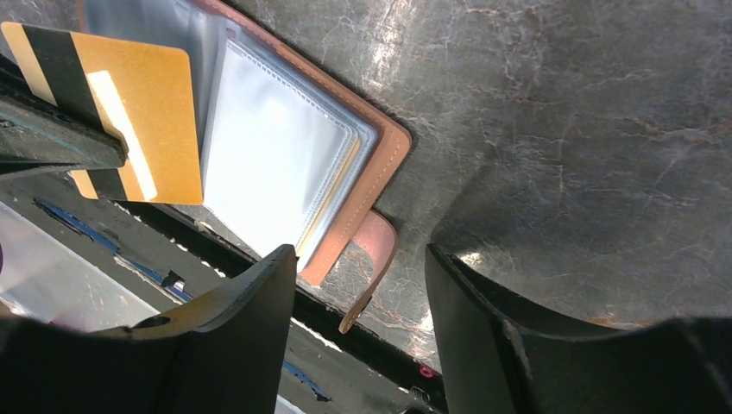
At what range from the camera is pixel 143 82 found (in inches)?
5.37

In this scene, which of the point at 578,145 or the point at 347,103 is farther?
the point at 347,103

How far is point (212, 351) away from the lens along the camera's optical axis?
6.7 centimetres

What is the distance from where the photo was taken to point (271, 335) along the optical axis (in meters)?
0.107

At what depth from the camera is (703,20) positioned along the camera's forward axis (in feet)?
0.265

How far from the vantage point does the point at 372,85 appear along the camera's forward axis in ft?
0.410

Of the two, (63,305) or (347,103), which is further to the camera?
(63,305)

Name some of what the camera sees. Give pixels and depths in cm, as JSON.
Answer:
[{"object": "gold credit card", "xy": [160, 103], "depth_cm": 14.4}]

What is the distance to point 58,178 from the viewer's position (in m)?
0.287

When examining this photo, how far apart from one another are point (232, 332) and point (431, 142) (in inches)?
3.36

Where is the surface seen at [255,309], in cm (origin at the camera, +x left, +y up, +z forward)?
(2.7, -2.5, 9.2)

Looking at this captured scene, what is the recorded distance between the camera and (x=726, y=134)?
0.089 m

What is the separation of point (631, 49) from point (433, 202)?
0.238ft

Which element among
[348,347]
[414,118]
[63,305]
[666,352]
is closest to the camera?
[666,352]

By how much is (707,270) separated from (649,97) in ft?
0.183

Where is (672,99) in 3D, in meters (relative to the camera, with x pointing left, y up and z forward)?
(-0.075, 0.027, 0.090)

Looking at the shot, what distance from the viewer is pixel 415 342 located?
0.190 metres

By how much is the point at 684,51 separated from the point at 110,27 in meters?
0.203
